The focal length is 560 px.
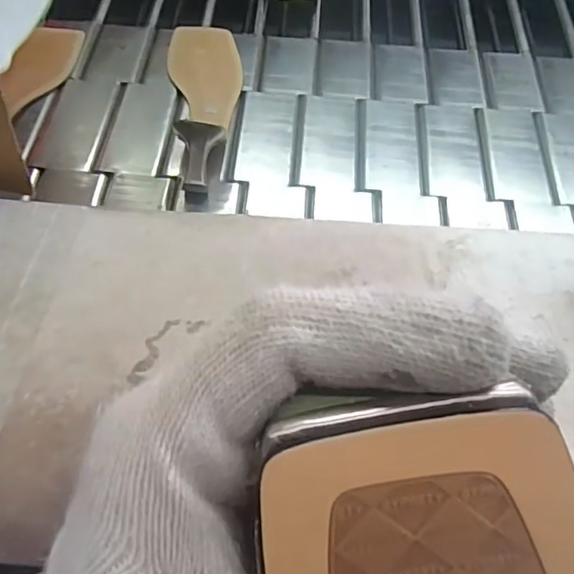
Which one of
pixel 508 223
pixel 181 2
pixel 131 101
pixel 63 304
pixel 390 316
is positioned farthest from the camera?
pixel 181 2

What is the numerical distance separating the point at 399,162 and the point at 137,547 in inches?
19.12

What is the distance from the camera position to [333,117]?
1.878 feet

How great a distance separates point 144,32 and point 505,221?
0.450 m

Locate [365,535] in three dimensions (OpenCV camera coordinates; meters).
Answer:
(0.017, 0.054, 0.127)

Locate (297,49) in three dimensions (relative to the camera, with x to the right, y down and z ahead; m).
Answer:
(0.012, -0.276, 0.629)

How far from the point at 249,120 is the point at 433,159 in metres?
0.192

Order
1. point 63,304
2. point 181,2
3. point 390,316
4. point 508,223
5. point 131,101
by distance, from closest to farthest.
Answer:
point 390,316, point 63,304, point 508,223, point 131,101, point 181,2

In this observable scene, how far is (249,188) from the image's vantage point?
528 millimetres

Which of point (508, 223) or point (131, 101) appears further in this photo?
point (131, 101)

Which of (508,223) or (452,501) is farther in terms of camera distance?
(508,223)

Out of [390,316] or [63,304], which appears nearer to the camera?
[390,316]

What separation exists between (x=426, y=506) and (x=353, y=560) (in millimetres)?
20

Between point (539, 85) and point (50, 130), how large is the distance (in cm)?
53.3

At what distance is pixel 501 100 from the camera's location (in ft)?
1.966

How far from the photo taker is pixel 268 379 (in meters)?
0.123

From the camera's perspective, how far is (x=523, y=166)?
0.559 meters

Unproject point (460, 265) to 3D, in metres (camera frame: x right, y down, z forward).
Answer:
(0.135, -0.017, 0.432)

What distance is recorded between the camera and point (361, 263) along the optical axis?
42.5cm

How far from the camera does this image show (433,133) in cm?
57.1

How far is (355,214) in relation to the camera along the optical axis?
1.700 feet

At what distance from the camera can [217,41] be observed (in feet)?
2.009

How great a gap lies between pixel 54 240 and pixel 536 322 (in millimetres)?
364
